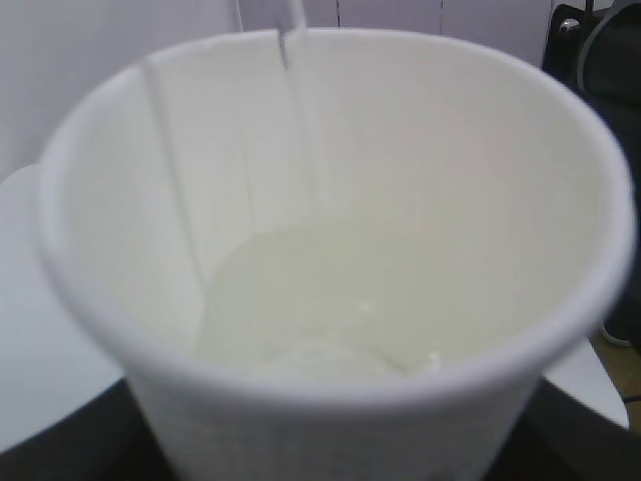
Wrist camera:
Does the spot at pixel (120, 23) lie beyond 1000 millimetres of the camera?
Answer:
no
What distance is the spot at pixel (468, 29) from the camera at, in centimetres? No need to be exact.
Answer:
112
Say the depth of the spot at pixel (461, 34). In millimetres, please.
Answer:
1127
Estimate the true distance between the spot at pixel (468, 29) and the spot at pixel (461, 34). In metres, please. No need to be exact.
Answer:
0.02
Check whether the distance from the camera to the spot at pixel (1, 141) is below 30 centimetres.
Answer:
no
